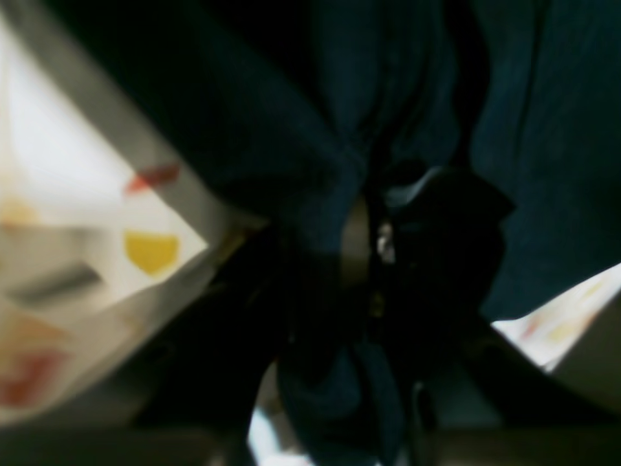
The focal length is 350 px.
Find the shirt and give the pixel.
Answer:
(563, 161)

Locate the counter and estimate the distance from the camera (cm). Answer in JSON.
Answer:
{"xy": [39, 194], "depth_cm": 7.8}

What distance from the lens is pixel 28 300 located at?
8.1 cm

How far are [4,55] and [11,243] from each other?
0.037 meters

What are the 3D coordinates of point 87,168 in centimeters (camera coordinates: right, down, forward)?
(-5.0, -1.4, 8.1)

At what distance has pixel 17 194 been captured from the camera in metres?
0.076

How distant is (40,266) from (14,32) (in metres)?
0.047

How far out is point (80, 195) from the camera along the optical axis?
82 millimetres

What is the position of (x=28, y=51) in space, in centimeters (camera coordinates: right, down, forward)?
(-5.4, -3.5, 7.1)

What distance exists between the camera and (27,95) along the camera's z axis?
73mm

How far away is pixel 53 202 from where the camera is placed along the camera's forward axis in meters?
0.079

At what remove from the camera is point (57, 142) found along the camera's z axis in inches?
3.04

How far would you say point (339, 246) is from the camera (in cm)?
9.6

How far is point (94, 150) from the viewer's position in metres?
0.081
